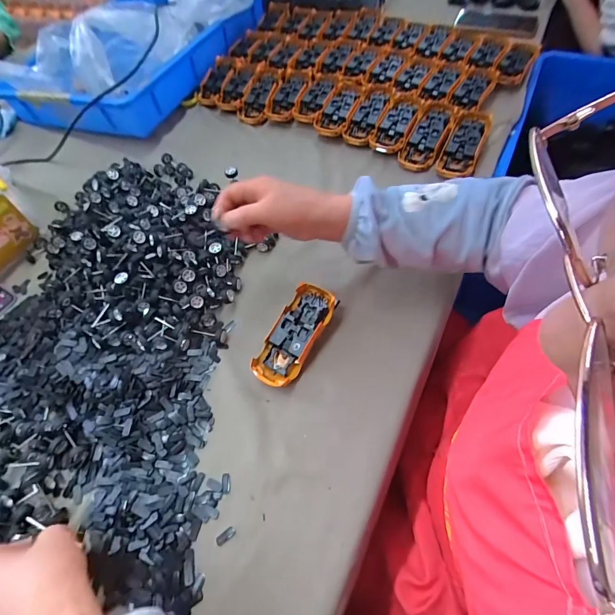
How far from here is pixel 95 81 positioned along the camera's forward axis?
63.3 cm

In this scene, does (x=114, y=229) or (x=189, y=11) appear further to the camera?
(x=189, y=11)

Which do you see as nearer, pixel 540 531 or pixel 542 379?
pixel 540 531

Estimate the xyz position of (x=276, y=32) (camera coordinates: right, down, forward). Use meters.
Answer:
(-0.068, -0.599, 0.802)

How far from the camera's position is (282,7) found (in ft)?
2.77

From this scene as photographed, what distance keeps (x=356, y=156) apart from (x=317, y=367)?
0.39m

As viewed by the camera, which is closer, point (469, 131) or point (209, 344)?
point (209, 344)

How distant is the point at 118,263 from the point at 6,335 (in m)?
0.17

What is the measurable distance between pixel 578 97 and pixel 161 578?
105.1 centimetres

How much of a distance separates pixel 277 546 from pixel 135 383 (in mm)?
238

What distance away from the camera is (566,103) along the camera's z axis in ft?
2.47

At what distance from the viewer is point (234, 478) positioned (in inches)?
15.25

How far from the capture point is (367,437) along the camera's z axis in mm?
400

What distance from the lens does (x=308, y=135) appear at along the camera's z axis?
645 millimetres

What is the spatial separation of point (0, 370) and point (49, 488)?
0.602ft

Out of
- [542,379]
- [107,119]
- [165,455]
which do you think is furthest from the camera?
[107,119]

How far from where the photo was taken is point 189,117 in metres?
0.73

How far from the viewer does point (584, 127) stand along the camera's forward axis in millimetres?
738

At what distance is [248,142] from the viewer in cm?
67.6

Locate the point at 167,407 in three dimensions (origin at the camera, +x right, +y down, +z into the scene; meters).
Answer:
(-0.162, 0.116, 0.426)

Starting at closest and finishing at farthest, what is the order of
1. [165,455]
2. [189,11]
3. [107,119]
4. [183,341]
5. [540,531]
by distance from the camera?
[540,531] < [165,455] < [183,341] < [107,119] < [189,11]

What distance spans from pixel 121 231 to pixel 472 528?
0.54 metres

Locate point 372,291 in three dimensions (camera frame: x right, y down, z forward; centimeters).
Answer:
(8.5, -2.1, 48.5)
